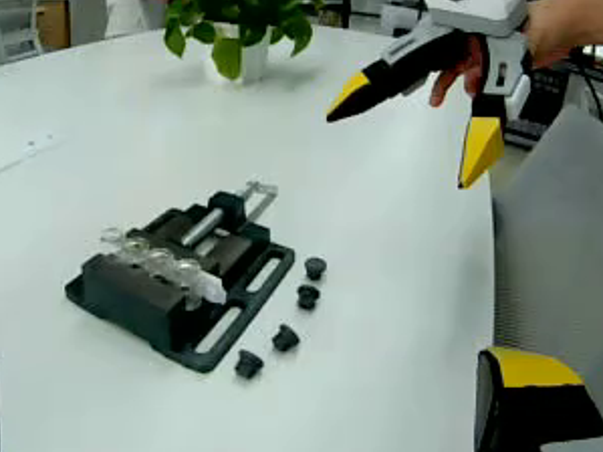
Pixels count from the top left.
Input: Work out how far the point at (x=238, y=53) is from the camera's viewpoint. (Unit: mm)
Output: 765 mm
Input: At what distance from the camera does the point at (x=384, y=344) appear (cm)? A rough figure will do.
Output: 31 cm
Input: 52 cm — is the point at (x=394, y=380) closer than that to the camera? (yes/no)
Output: yes
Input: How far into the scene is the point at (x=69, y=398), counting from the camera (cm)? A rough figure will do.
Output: 22 cm
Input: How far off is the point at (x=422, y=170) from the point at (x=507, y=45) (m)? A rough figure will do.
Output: 0.32 m
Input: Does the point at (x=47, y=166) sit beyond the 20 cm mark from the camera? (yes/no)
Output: yes
